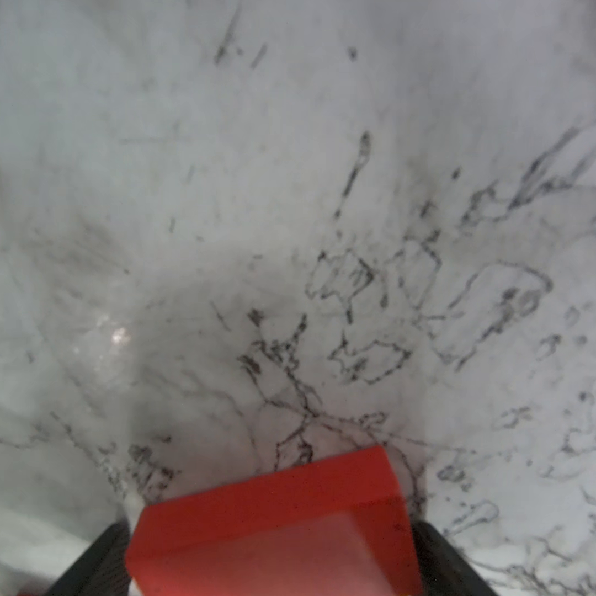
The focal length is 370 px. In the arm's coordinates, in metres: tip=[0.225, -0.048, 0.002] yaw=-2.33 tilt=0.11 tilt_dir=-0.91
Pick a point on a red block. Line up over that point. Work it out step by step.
Red block: pixel (330, 543)
Where the gripper would land: (262, 540)
Gap right in the image ≈ 0.013 m
Gap up in the image ≈ 0.017 m
Image right, in the arm's axes = (cos(yaw), sin(yaw)) = (cos(-2.33), sin(-2.33)) = (-0.688, -0.725)
Image up, in the arm's axes = (-sin(yaw), cos(yaw)) = (0.725, -0.688)
Move = gap right × image right + gap up × image up = 0.013 × (-0.688, -0.725) + 0.017 × (0.725, -0.688) = (0.003, -0.021) m
New position = tip + move = (0.225, -0.048) + (0.003, -0.021) = (0.228, -0.069) m
Length of the move = √(0.003² + (-0.021)²) = 0.021 m
Lined up to begin with (within 0.02 m)? 0.021 ≥ 0.02, so no
